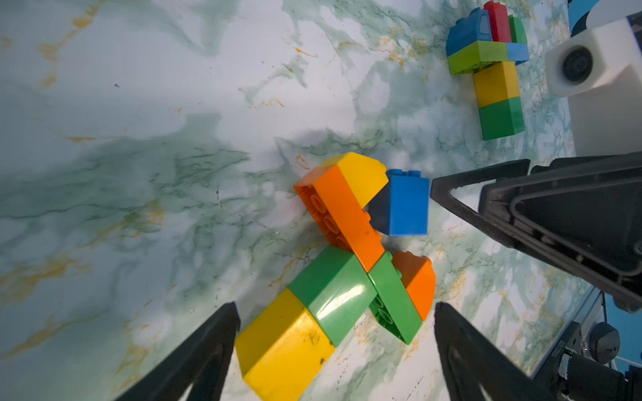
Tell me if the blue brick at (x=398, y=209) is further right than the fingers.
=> Yes
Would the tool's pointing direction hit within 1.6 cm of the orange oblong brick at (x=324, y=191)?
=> No
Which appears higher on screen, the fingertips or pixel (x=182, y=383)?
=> The fingertips
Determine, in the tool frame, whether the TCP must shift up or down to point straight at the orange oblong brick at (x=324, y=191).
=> Up
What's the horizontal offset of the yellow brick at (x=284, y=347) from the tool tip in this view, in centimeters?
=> 2.4 cm to the left
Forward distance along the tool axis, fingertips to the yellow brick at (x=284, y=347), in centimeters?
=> 0.7 cm
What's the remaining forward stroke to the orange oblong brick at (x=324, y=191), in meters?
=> 0.053 m
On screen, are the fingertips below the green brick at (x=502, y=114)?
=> Yes
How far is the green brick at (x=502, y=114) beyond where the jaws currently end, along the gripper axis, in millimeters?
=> 203 mm
